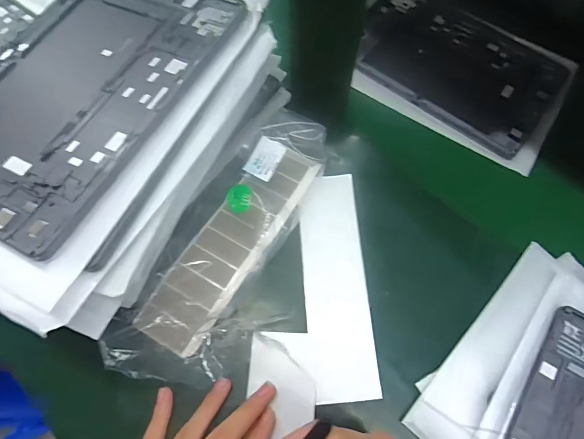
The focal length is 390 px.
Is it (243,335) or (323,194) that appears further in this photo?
(323,194)

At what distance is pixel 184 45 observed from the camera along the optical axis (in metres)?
0.320

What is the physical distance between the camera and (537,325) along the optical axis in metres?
0.304

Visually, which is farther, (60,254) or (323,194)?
(323,194)

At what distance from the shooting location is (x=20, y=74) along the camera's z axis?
330 mm

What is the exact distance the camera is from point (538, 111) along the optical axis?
0.438m

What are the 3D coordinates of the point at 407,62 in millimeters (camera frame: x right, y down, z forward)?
(141, -188, 468)

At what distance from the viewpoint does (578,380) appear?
0.287 m

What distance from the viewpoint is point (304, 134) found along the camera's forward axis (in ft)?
1.174

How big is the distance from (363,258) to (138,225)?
0.656ft

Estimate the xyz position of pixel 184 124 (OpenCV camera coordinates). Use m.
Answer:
(-0.076, -0.066, 0.283)

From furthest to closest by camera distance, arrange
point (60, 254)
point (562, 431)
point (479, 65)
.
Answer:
point (479, 65) > point (562, 431) > point (60, 254)

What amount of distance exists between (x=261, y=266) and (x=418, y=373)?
0.538ft

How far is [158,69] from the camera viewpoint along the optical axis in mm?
312

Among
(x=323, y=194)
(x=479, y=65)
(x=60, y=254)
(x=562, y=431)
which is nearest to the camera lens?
(x=60, y=254)

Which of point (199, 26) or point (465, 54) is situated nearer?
point (199, 26)

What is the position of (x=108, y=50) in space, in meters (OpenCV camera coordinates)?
(-0.146, -0.135, 0.329)

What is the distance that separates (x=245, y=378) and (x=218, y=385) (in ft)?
0.073

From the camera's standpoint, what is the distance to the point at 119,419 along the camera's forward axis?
11.81 inches

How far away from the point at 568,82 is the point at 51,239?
0.540 meters

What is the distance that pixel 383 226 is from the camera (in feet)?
1.242

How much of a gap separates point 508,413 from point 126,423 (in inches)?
11.72

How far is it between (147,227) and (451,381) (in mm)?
264
